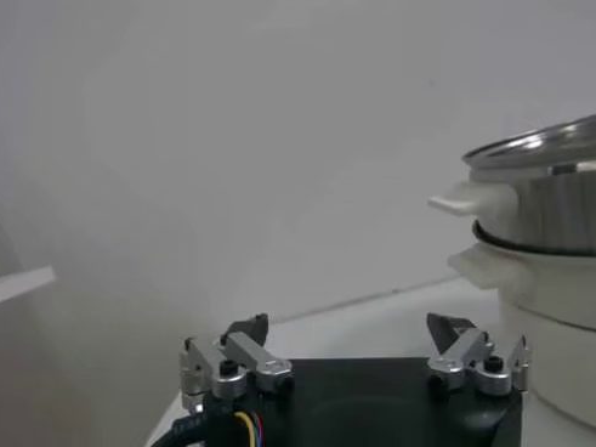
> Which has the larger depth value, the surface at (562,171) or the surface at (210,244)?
The surface at (210,244) is farther.
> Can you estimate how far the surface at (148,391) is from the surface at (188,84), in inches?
~21.4 inches
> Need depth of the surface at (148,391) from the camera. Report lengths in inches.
29.2 inches, roughly.
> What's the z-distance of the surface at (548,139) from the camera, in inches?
Roughly 16.8 inches from the viewpoint.
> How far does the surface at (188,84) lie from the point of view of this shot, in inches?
Depth: 25.1 inches.
